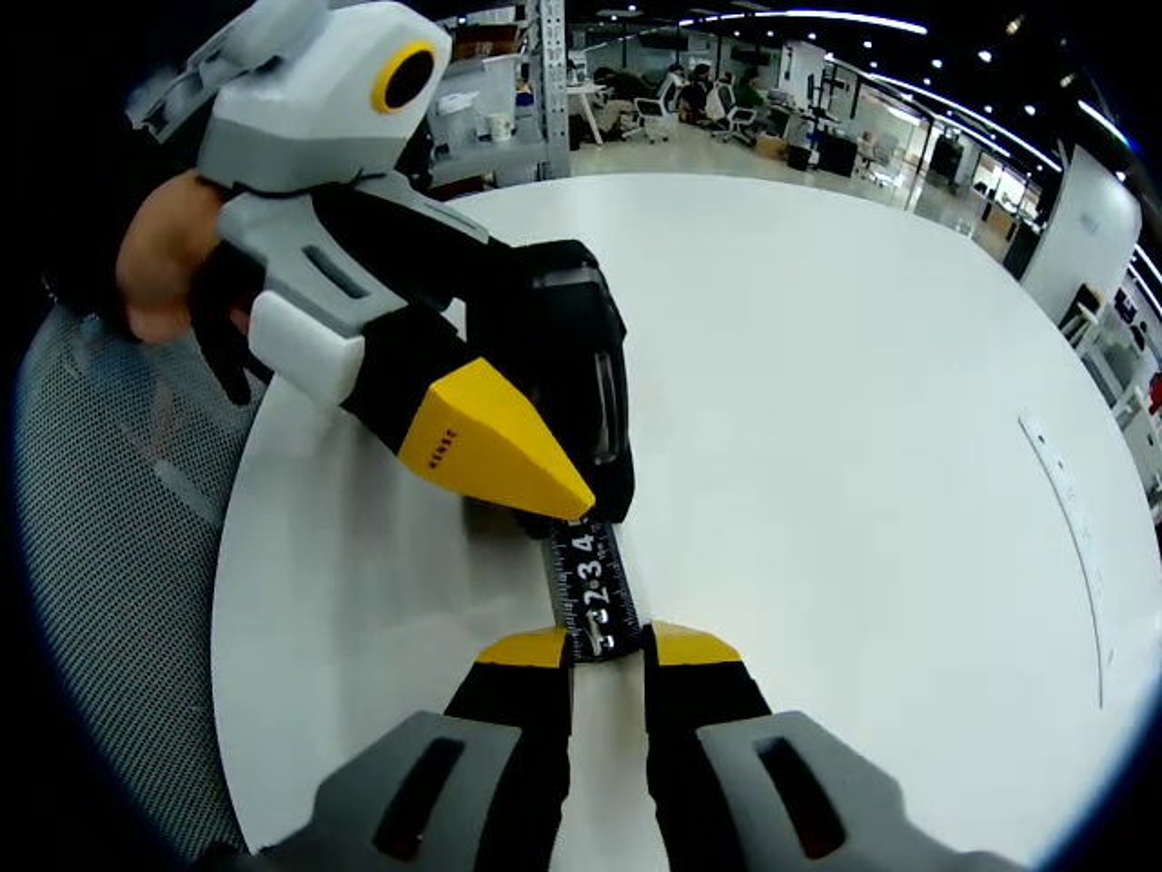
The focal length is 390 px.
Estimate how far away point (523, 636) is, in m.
0.096
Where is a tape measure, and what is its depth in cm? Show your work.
Pixel: (594, 609)
Edge pixels: (555, 598), (625, 578)
Apparent size = sqrt((625 - 555)^2 + (598 - 578)^2) = 73 px
Real size: about 2.3 cm
Distance from the camera = focal length * real size / apparent size = 390 * 2.3 / 73 = 12.3 cm
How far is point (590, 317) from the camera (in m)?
0.099
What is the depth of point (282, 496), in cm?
15.6
